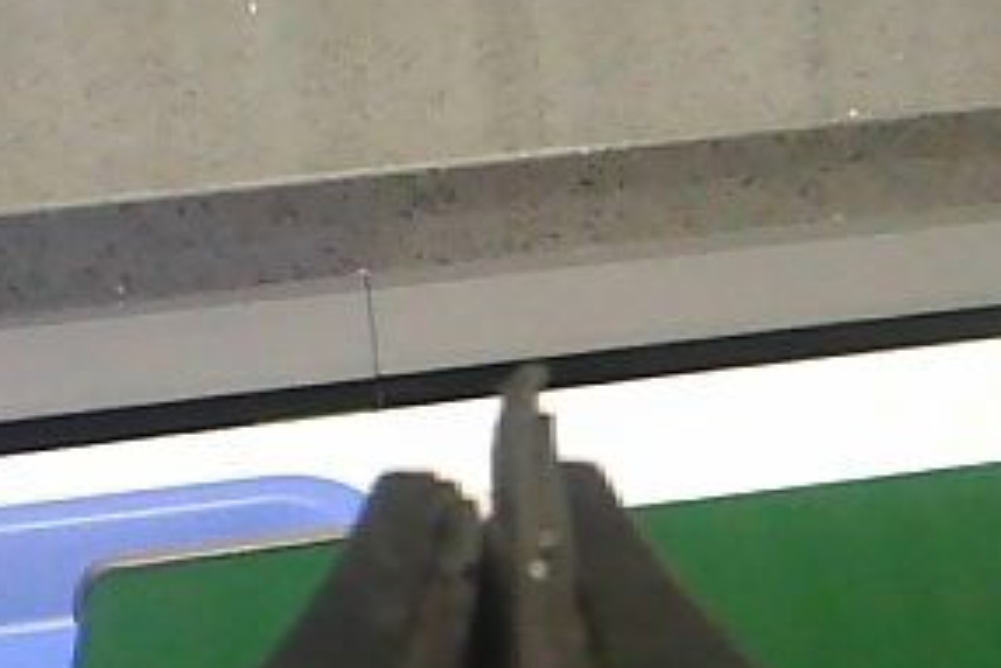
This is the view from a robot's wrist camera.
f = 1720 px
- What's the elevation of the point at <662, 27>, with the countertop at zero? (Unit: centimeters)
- 0.0 cm
